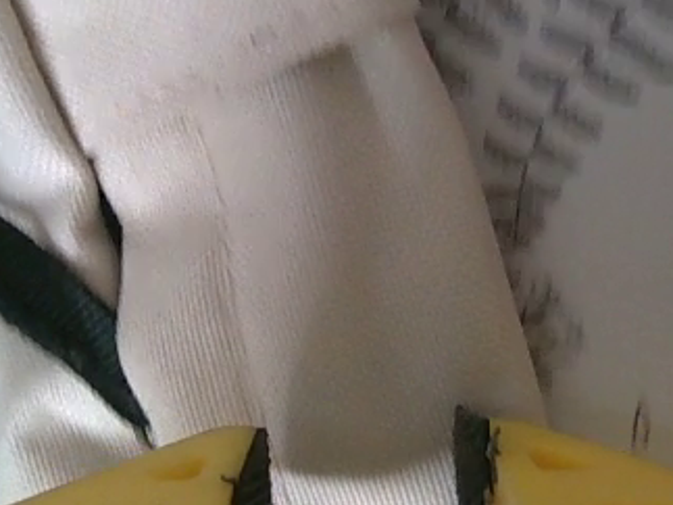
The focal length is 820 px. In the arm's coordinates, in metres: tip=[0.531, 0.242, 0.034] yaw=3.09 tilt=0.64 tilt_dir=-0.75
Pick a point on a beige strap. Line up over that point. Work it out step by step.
Beige strap: pixel (342, 278)
Going straight down, the gripper lands at: (368, 460)
Error right in the picture ≈ 0.003 m
Error up in the picture ≈ 0.023 m
Picture right, in the arm's axes = (cos(yaw), sin(yaw)) = (cos(3.09), sin(3.09)) = (-0.999, 0.052)
Picture up, in the arm's axes = (-sin(yaw), cos(yaw)) = (-0.052, -0.999)
Move = error right * picture right + error up * picture up = 0.003 * (-0.999, 0.052) + 0.023 * (-0.052, -0.999) = (-0.004, -0.023) m
New position = tip + move = (0.531, 0.242) + (-0.004, -0.023) = (0.527, 0.219) m
Distance to move = sqrt((-0.004)^2 + (-0.023)^2) = 0.023 m
Lined up already (within 0.02 m)? 0.023 >= 0.02, so no
